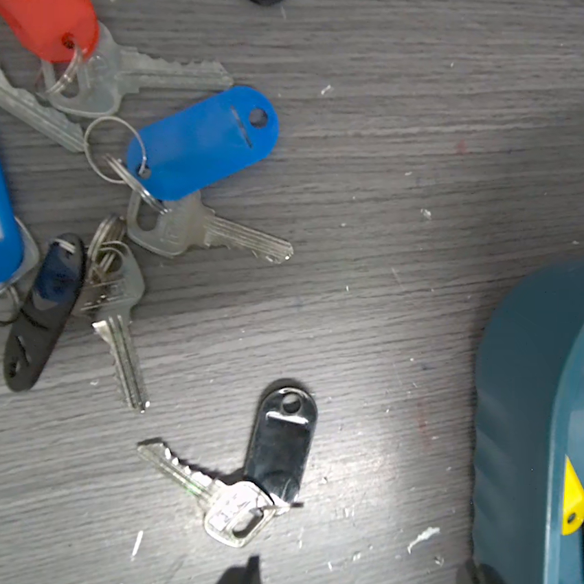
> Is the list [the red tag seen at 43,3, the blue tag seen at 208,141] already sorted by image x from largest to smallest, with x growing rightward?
No.
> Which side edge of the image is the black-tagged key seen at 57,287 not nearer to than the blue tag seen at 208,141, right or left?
Right.
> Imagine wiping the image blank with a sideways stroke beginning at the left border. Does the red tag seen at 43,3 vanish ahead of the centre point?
Yes.
